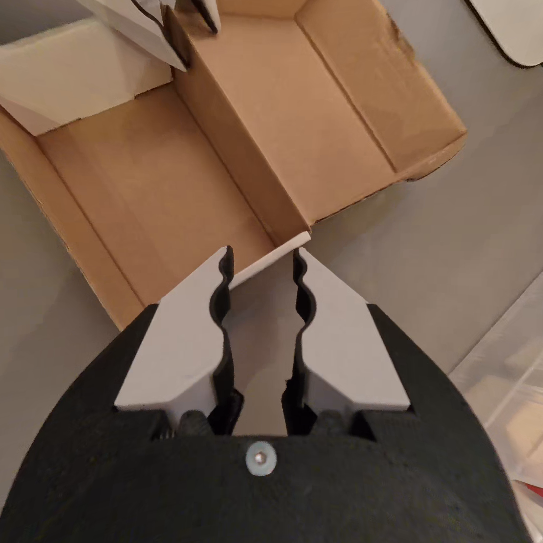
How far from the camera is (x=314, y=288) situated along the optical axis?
0.334ft

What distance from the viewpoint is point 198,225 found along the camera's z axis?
0.184 m

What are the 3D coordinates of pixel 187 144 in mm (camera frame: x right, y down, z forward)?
(-61, -92, 190)

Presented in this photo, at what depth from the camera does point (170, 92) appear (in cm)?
19.3

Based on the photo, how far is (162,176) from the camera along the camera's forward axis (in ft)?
0.600

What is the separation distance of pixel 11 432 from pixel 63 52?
0.214 metres

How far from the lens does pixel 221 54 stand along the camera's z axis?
15.9cm

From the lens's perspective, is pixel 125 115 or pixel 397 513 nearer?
pixel 397 513

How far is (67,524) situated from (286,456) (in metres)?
0.036

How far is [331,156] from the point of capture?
179 mm

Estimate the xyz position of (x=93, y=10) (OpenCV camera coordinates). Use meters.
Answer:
(-0.086, -0.126, 0.127)

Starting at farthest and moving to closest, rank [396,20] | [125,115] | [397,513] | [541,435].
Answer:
1. [396,20]
2. [125,115]
3. [541,435]
4. [397,513]

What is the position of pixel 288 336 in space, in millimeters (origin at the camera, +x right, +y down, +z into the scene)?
(12, 47, 190)

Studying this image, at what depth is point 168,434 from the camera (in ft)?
0.203

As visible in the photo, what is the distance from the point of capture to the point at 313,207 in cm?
15.6

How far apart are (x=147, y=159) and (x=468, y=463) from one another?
0.214m

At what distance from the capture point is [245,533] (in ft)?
0.131

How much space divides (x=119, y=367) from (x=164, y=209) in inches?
5.32

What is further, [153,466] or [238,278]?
[238,278]

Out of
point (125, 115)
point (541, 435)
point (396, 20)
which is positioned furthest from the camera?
point (396, 20)

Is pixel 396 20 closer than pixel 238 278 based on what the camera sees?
No

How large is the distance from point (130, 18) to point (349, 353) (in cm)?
18.4

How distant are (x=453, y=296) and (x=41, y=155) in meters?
0.313
